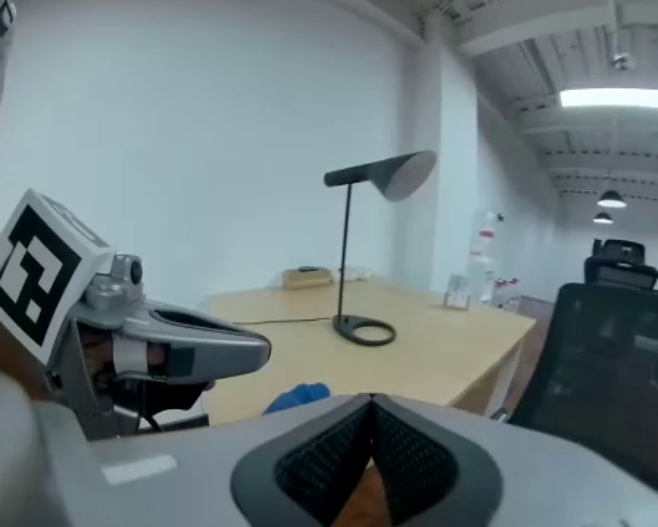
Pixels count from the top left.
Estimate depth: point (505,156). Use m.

2.221 m.

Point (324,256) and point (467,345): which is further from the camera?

Point (324,256).

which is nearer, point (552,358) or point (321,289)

Point (552,358).

